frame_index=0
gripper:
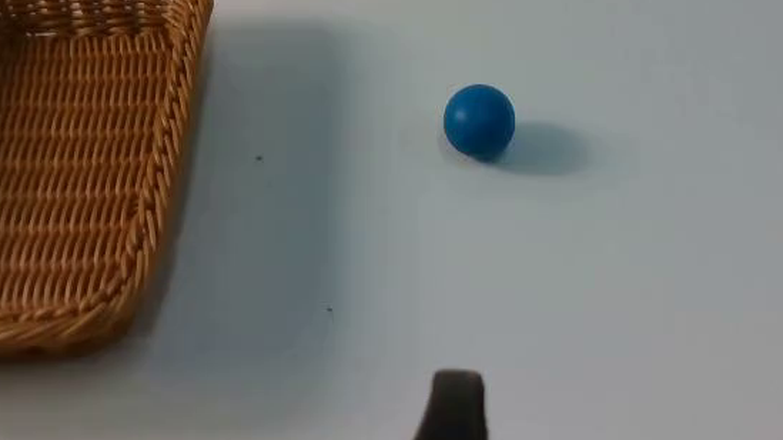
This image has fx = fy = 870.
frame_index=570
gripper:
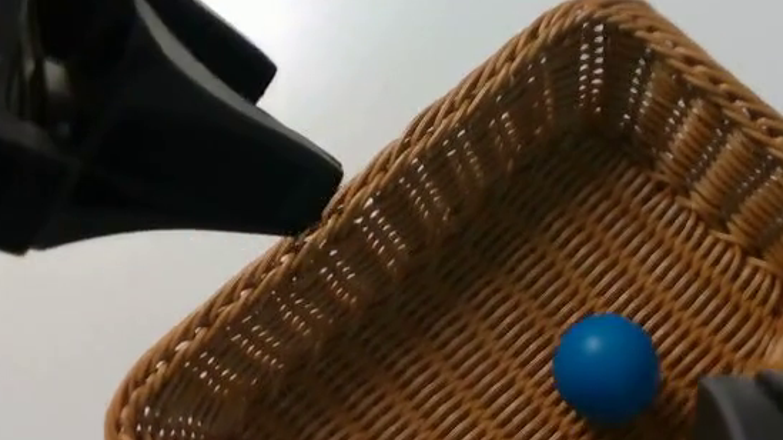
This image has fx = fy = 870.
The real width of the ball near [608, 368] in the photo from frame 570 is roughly 43 millimetres.
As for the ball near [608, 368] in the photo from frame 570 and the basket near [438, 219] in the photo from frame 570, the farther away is the basket.
